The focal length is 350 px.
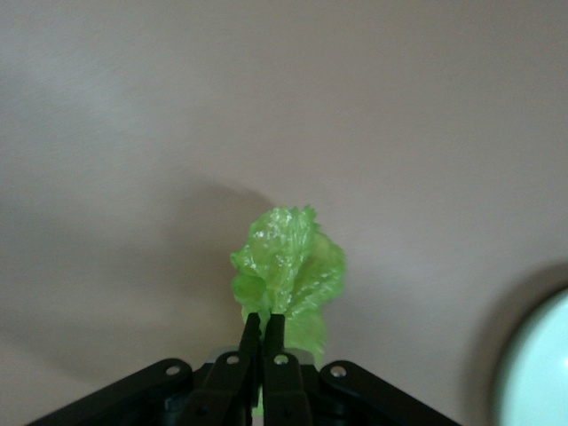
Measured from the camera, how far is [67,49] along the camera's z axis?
0.19 metres

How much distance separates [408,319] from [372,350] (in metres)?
0.04

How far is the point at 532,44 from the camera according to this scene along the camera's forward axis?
26.1 cm

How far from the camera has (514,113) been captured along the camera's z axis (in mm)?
262

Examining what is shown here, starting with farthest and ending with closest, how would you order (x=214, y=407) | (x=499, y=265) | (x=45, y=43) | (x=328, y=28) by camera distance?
(x=499, y=265), (x=328, y=28), (x=45, y=43), (x=214, y=407)

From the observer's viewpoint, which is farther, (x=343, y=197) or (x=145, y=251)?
(x=343, y=197)

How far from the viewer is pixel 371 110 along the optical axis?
0.24 meters

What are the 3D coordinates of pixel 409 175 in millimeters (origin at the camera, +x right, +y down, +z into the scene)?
(88, -30, 246)

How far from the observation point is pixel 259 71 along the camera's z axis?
0.713ft

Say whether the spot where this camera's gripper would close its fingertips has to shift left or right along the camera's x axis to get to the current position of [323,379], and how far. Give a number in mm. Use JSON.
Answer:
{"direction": "right", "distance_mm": 22}

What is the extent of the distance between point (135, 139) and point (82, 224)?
0.192 ft

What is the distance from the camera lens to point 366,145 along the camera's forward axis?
0.778 ft

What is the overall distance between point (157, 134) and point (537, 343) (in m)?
0.32

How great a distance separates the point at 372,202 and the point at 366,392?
6.24 inches

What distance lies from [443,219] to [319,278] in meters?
0.13

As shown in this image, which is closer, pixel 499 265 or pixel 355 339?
pixel 355 339

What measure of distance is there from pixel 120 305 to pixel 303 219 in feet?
0.41

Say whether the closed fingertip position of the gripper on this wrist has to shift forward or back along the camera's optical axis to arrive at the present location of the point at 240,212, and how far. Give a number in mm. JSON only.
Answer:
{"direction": "forward", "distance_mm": 56}

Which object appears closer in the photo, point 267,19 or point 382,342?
point 267,19

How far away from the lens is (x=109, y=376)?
0.683 ft

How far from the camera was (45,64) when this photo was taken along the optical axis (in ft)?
0.62

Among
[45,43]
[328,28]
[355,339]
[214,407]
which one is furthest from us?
[355,339]

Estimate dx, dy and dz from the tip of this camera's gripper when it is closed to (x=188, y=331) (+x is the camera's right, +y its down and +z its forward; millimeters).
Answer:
(-52, 10, 53)

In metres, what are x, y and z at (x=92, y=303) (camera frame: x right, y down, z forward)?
(-0.116, 0.051, 0.204)

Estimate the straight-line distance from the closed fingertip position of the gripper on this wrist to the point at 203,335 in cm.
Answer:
7.1

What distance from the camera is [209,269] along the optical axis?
0.22m

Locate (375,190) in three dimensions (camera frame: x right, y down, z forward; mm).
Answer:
(62, -19, 241)
